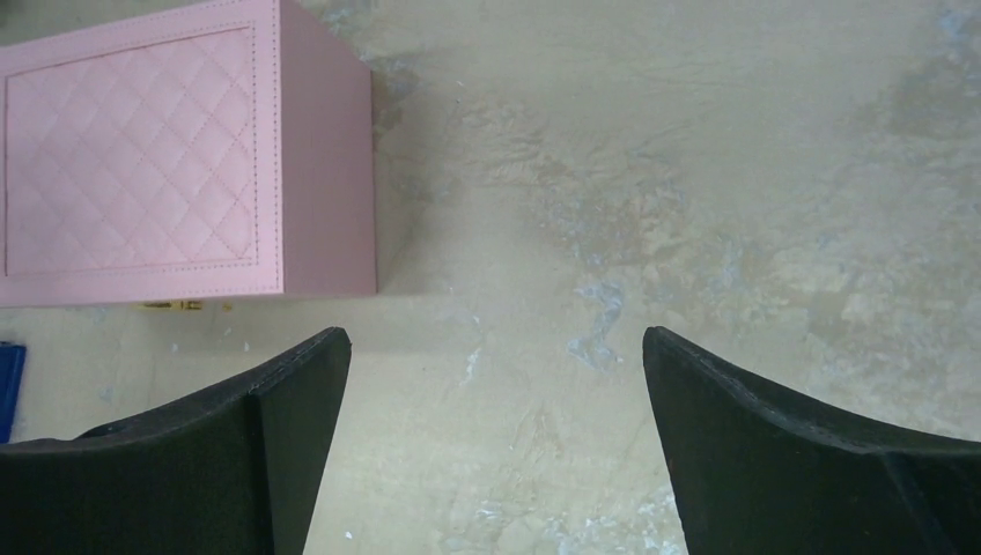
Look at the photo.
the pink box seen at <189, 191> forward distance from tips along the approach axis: 0.139 m
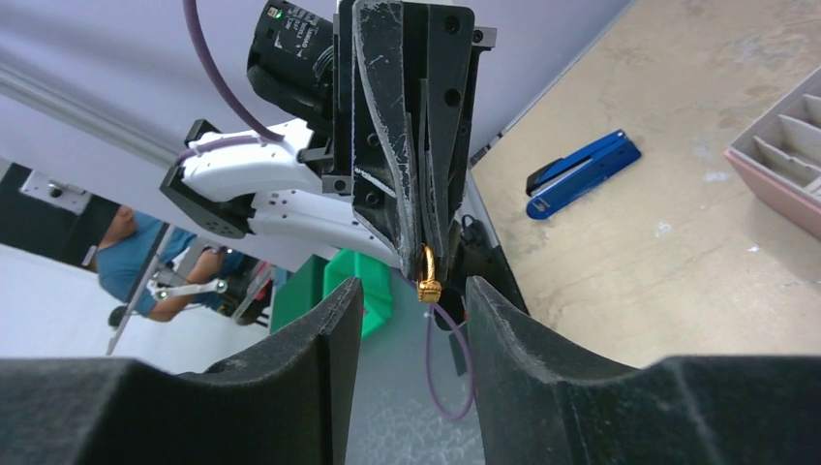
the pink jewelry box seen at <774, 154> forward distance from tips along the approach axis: 0.163 m
